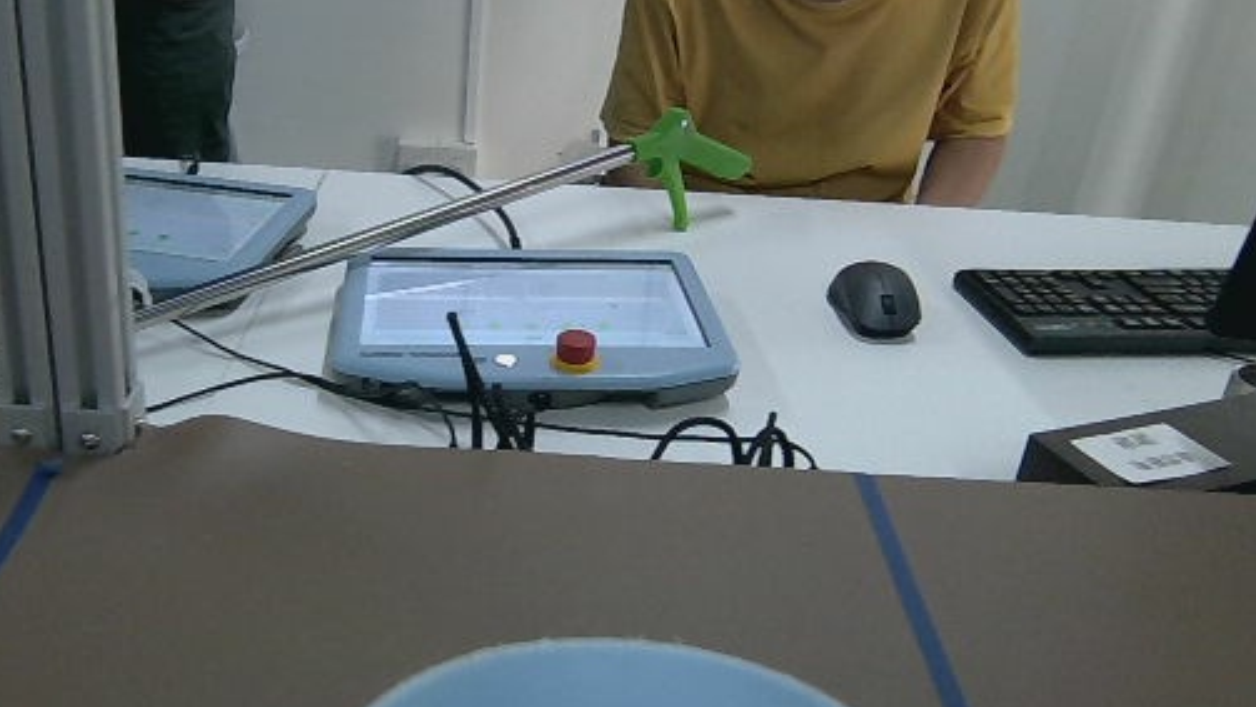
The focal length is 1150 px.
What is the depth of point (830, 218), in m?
1.244
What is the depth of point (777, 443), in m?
0.798
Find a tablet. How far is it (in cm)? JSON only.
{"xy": [565, 328], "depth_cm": 90.7}
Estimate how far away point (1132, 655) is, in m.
0.487
